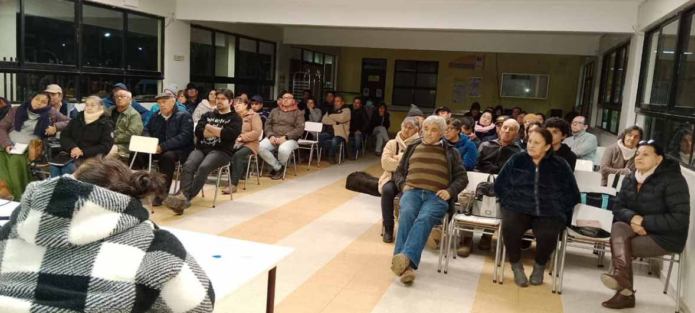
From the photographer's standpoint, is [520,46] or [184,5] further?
[520,46]

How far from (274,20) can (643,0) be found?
525 cm

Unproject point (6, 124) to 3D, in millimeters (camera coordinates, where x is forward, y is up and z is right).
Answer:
(5906, 342, -3699)

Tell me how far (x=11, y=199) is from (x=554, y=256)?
199 inches

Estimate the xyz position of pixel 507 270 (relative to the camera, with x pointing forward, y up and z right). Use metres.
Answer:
(4.45, -0.93, 1.31)

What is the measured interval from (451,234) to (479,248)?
0.72 metres

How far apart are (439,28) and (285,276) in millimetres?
5267

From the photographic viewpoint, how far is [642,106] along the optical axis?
641 centimetres

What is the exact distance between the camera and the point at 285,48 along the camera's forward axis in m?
12.6

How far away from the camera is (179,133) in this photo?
19.8 feet

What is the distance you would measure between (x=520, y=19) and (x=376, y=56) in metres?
8.96

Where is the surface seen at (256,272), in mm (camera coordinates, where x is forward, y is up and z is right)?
(2145, -456, -359)

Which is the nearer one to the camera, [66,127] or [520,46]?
[66,127]

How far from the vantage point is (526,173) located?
4172 mm

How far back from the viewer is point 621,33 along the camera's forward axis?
23.8 ft

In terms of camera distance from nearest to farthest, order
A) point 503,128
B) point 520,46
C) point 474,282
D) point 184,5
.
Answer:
point 474,282 < point 503,128 < point 184,5 < point 520,46

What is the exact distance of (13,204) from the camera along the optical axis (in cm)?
283

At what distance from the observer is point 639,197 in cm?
384

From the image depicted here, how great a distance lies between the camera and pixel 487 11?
303 inches

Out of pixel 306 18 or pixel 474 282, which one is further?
pixel 306 18

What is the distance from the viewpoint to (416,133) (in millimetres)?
5277

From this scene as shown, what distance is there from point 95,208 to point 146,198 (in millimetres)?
254

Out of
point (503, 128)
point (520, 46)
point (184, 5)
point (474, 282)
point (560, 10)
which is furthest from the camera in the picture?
point (520, 46)
